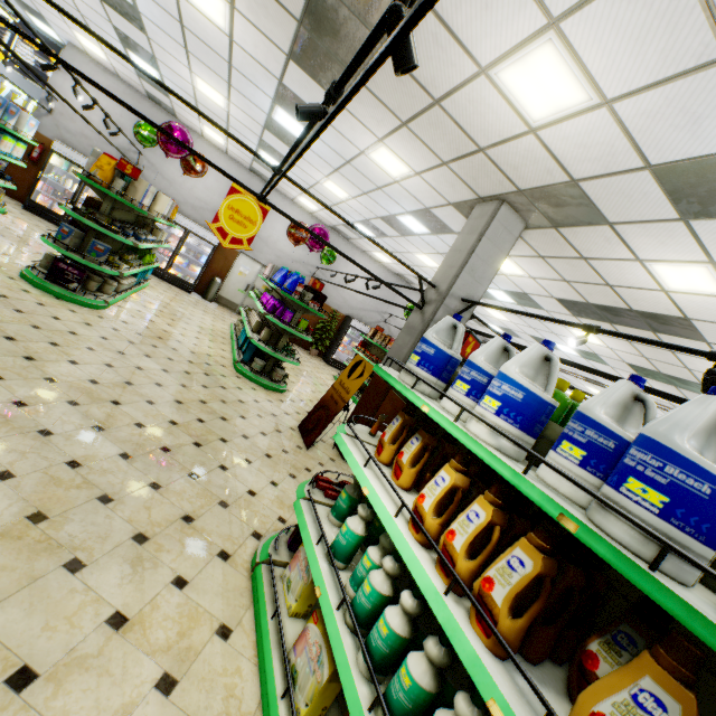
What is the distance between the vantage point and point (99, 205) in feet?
20.4

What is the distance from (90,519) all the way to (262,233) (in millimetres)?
13156

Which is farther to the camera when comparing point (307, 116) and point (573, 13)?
point (573, 13)

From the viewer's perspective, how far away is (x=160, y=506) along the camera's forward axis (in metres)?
2.95

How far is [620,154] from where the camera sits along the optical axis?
3.72 meters

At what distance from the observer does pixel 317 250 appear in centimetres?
959

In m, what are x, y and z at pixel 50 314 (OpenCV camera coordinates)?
(-4.39, -0.62, 5.12)

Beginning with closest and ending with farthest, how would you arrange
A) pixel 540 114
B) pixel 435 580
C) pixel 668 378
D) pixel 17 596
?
pixel 435 580, pixel 17 596, pixel 540 114, pixel 668 378

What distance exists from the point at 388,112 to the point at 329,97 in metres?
3.45

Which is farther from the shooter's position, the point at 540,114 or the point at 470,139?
the point at 470,139

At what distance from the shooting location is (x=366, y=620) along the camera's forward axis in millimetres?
1805

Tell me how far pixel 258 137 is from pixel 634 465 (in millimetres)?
10752

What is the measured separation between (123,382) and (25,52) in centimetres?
1430

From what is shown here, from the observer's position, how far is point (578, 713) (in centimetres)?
101

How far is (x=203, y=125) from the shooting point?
11195 millimetres

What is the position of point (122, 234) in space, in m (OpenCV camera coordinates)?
(-4.24, -2.23, 6.45)

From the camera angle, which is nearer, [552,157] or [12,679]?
[12,679]

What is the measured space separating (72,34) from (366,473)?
14710mm

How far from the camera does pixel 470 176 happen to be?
221 inches

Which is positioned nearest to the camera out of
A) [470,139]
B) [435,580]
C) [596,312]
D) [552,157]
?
[435,580]

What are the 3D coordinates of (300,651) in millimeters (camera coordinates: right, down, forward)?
(-333, 1695, 2066)

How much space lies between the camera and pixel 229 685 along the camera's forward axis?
201cm

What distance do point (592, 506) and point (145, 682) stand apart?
89.4 inches
